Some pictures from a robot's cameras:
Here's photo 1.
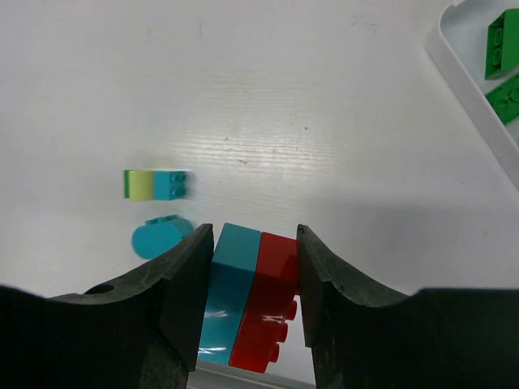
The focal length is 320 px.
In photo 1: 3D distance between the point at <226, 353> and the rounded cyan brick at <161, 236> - 213 millimetres.
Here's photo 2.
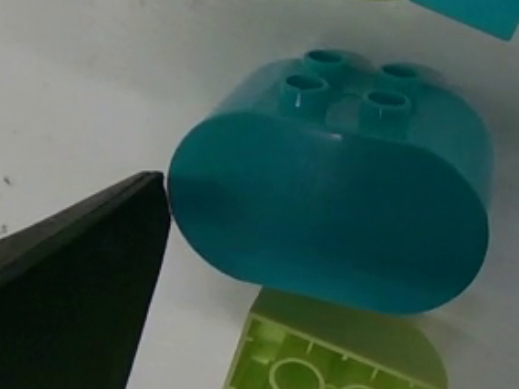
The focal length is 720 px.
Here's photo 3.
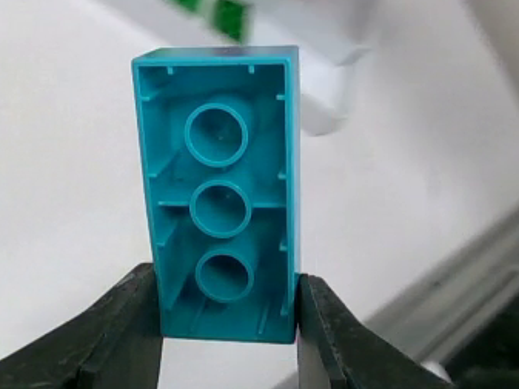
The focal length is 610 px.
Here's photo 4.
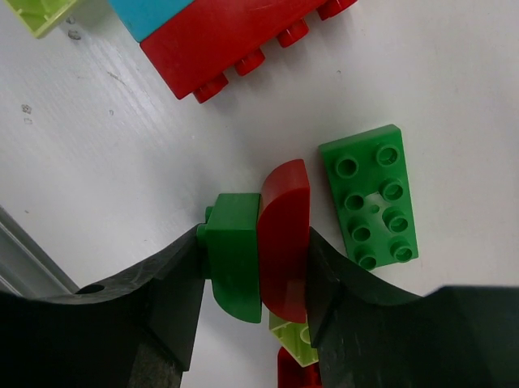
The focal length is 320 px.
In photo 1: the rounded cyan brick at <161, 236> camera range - 345 millimetres.
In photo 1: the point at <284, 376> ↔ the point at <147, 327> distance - 344 millimetres.
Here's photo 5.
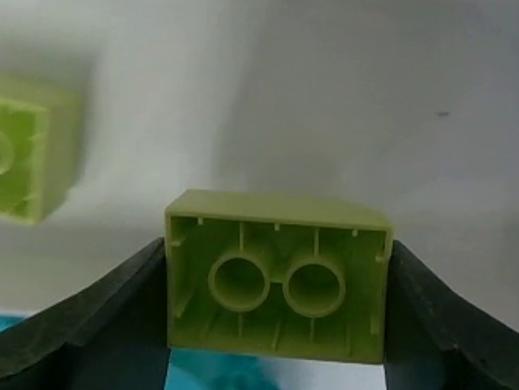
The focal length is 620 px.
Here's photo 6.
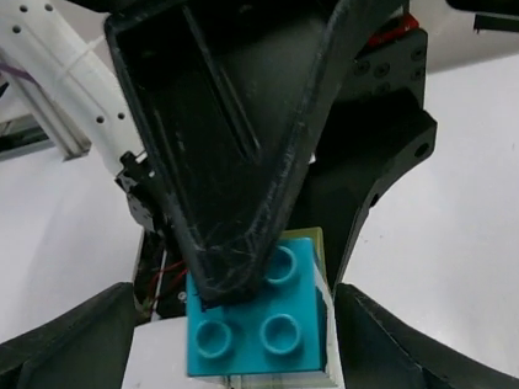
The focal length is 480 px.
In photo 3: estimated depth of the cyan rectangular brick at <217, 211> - 132 millimetres.
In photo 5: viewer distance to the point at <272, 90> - 162 millimetres.
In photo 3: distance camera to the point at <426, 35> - 715 millimetres.
